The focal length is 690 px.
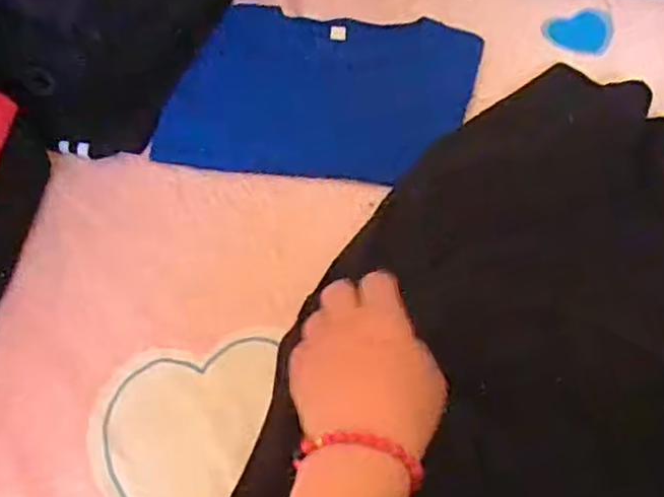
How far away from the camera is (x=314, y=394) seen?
1.292ft

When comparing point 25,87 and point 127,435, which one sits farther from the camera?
point 25,87

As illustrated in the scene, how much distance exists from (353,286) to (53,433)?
234 mm

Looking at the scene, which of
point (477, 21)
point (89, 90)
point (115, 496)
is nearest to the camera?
point (115, 496)

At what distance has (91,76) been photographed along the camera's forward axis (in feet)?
2.17

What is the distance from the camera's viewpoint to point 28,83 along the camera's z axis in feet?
2.04

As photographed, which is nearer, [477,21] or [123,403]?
[123,403]

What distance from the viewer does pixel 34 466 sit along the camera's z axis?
0.47 meters

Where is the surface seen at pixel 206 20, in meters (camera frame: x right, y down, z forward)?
(-0.136, -0.248, 0.751)

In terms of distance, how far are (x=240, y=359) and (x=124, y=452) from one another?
0.331 feet

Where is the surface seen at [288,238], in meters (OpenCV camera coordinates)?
(-0.037, -0.008, 0.587)

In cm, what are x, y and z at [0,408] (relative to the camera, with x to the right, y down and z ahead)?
(-23.6, 11.4, 49.6)

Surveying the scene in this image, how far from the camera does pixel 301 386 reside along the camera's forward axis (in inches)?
15.78

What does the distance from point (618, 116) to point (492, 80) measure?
0.12 metres

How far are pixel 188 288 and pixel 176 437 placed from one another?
0.13 meters

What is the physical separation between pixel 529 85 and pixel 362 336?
0.38 metres

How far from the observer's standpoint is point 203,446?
46.7 cm

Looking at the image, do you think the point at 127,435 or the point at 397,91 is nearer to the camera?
the point at 127,435

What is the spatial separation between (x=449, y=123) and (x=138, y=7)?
12.68 inches

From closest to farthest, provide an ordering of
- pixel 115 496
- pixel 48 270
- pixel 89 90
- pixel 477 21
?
pixel 115 496
pixel 48 270
pixel 89 90
pixel 477 21

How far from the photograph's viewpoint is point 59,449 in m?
0.47

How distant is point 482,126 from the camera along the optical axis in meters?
0.65

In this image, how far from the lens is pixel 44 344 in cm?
52.5
